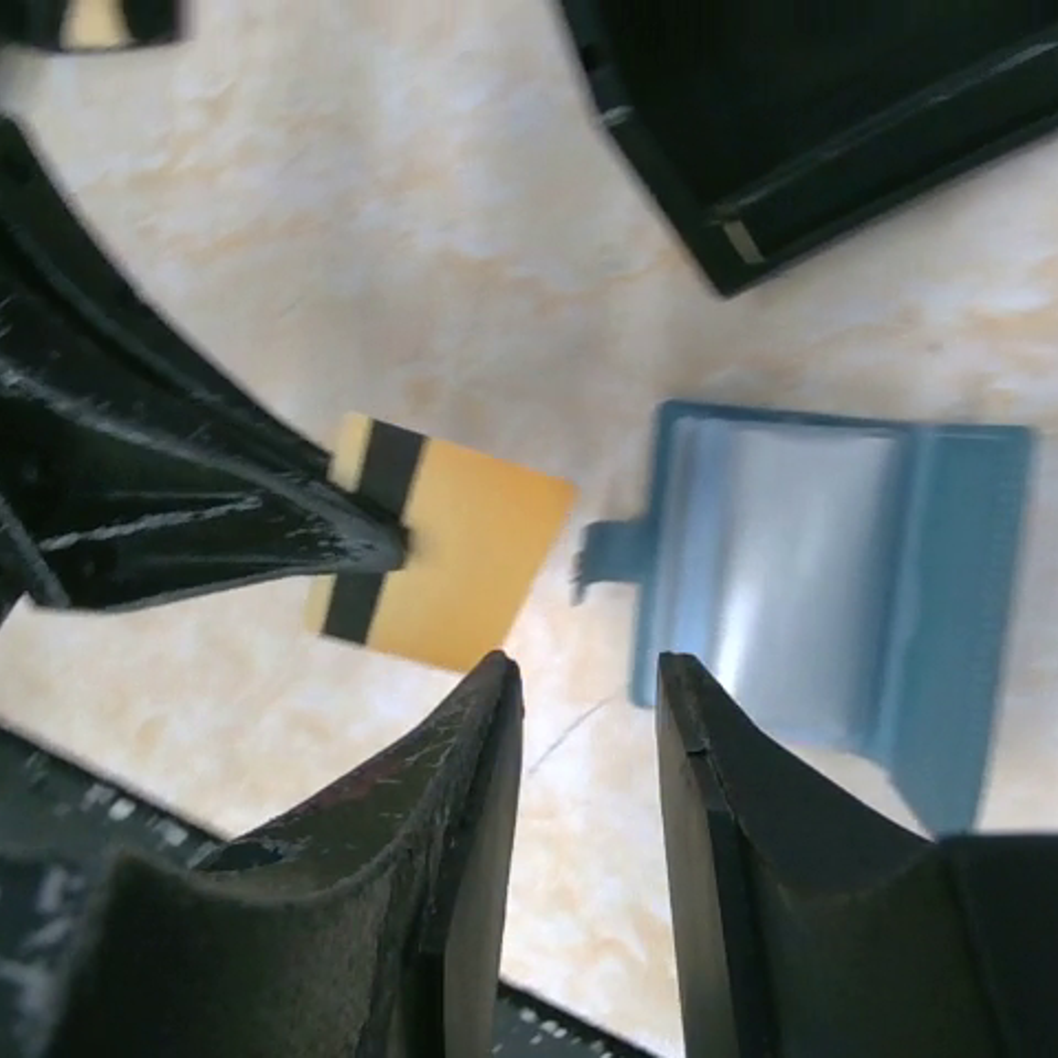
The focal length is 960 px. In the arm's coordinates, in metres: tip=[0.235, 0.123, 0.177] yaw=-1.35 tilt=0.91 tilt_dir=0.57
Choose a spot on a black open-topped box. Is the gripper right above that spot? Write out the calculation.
Black open-topped box: pixel (794, 111)
Going straight down, the gripper lands at: (804, 589)
Offset right in the image ≈ -0.006 m
Offset up in the image ≈ 0.147 m
Image right, in the arm's axes = (cos(yaw), sin(yaw)) = (cos(-1.35), sin(-1.35)) = (0.219, -0.976)
Image up, in the arm's axes = (-sin(yaw), cos(yaw)) = (0.976, 0.219)
Move = offset right × image right + offset up × image up = -0.006 × (0.219, -0.976) + 0.147 × (0.976, 0.219) = (0.142, 0.038) m
New position = tip + move = (0.235, 0.123) + (0.142, 0.038) = (0.377, 0.161) m
Length of the move = √(0.142² + 0.038²) = 0.147 m
Lined up (within 0.02 m)? 0.147 ≥ 0.02, so no
